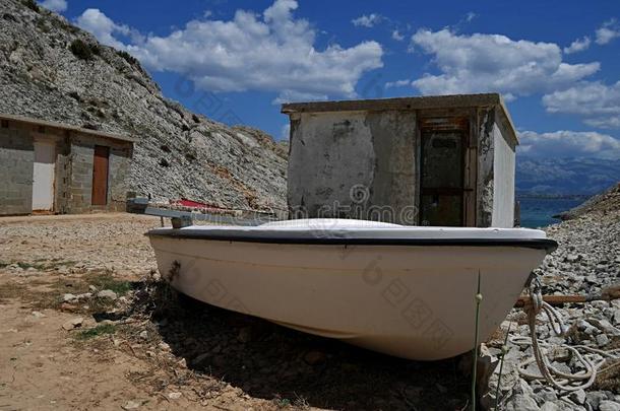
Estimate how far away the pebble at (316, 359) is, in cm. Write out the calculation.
Endpoints: (305, 360), (324, 354)
True size ≈ 16.0 cm
Size in the image = √((324 - 305)² + (360 - 354)²) = 20 px
Focal length ≈ 480 px
Distance from the camera = focal length × true size / size in the image = 480 × 16.0 / 20 = 384.0 cm
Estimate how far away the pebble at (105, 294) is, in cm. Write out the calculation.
Endpoints: (96, 293), (117, 297)
True size ≈ 22.9 cm
Size in the image = √((117 - 96)² + (297 - 293)²) = 21 px
Distance from the camera = focal length × true size / size in the image = 480 × 22.9 / 21 = 523.4 cm
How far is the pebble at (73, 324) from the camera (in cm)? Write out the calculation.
Endpoints: (62, 327), (84, 320)
True size ≈ 20.7 cm
Size in the image = √((84 - 62)² + (327 - 320)²) = 23 px
Distance from the camera = focal length × true size / size in the image = 480 × 20.7 / 23 = 432.0 cm
